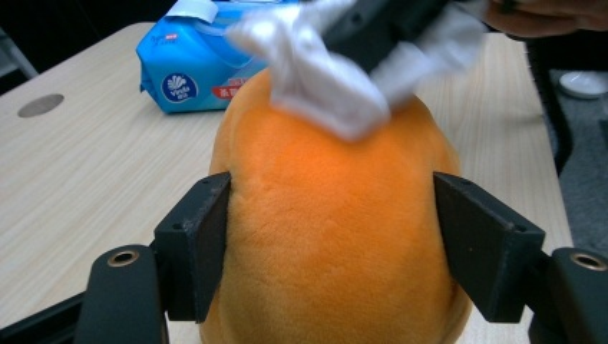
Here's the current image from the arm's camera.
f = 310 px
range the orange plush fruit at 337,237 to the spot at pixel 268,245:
17 millimetres
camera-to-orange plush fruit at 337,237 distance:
75 millimetres
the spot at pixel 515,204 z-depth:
198 millimetres
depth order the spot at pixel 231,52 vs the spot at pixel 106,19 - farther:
the spot at pixel 106,19
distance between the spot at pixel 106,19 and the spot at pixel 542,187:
1502 millimetres
